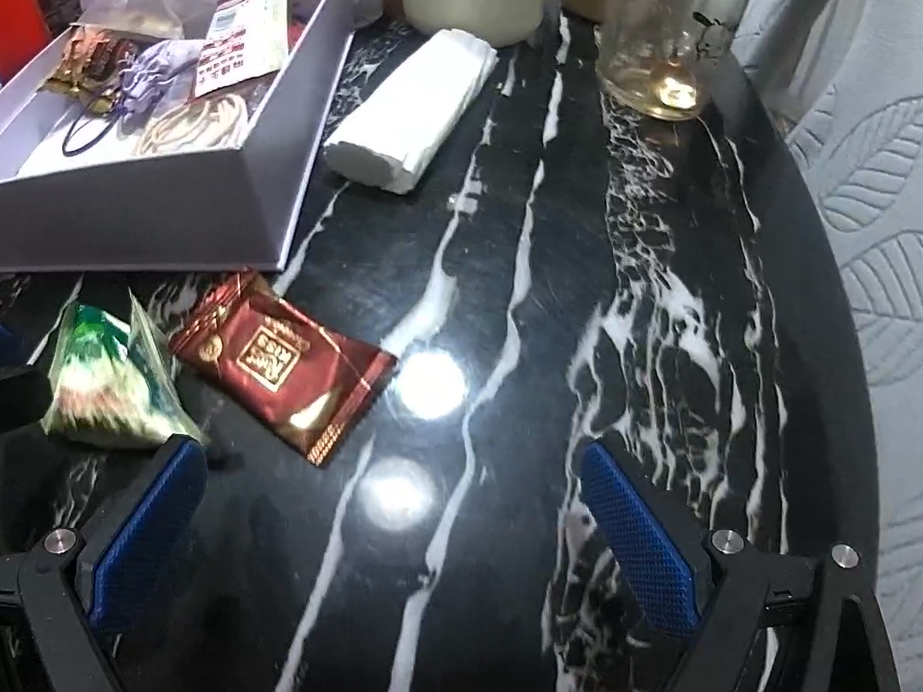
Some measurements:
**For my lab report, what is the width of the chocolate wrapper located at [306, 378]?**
approx. 1.4 inches

